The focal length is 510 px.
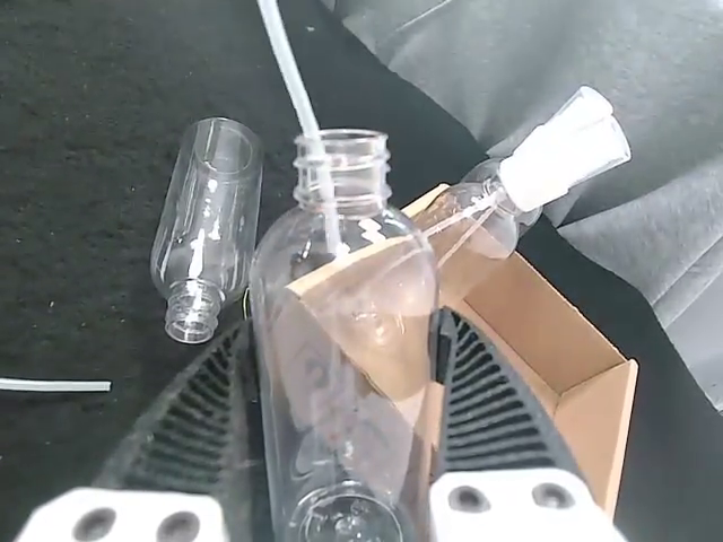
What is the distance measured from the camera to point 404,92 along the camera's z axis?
47.8 centimetres

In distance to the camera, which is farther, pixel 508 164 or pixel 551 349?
pixel 551 349

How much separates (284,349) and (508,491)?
0.185ft

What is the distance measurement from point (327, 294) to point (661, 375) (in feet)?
1.270

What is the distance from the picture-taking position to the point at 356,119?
402 mm

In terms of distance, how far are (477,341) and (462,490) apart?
0.143ft

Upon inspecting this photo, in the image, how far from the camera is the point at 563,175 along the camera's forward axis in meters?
0.194

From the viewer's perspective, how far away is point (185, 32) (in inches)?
13.82

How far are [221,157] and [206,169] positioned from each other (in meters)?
0.010

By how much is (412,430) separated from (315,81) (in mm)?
338

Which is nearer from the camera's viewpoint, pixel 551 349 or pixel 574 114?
pixel 574 114

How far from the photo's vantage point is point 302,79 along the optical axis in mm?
395

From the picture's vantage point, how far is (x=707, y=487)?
1.122 ft

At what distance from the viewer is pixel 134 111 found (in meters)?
0.280

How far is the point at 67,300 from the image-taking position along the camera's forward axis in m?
0.199

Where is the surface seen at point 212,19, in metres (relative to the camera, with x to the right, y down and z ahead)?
(-0.105, -0.180, 0.379)

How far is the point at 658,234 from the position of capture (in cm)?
40.4

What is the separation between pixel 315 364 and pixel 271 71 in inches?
12.40

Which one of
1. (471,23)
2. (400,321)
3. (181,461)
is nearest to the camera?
(181,461)

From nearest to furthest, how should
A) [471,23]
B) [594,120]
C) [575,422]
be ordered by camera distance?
[594,120] → [575,422] → [471,23]

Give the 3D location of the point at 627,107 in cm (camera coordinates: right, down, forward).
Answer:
(19.9, -11.5, 37.7)

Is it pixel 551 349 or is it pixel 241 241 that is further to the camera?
pixel 551 349

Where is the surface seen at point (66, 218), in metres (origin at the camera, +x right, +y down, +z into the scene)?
(-0.123, -0.020, 0.220)
